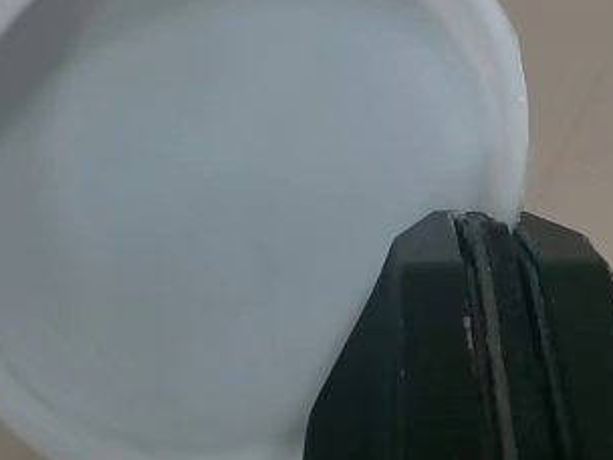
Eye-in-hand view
1. How far does the white lid at pixel (204,279) lie from the point of view of this shot?
I'd say 104 millimeters.
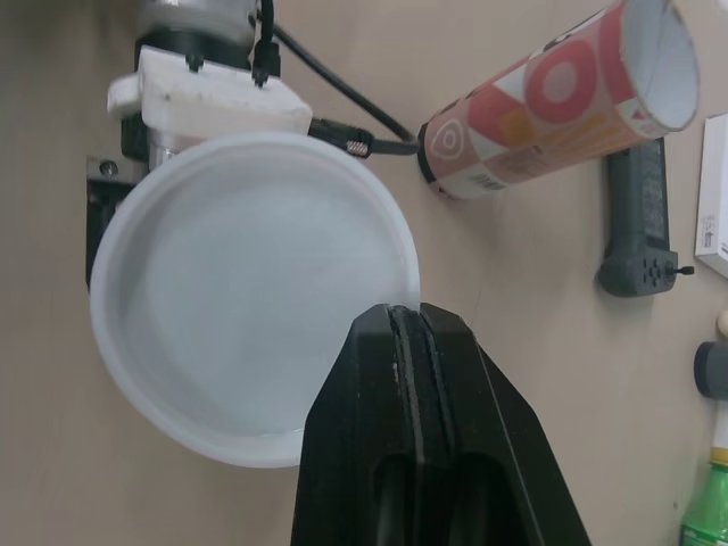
2. How far does the white lid at pixel (245,296) lie from the point of view of this shot?
I'd say 104 millimeters.
